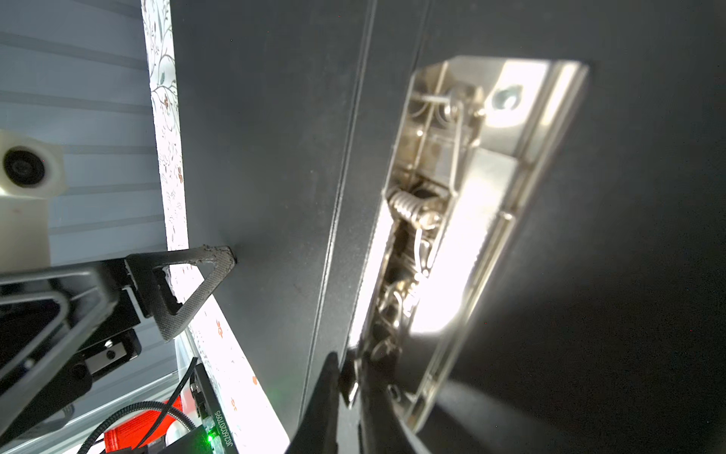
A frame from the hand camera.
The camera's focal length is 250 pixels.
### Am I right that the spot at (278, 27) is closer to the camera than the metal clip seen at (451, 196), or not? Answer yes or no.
No

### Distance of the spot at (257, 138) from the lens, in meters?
It's roughly 0.127 meters from the lens.

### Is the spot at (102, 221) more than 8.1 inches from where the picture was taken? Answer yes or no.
Yes

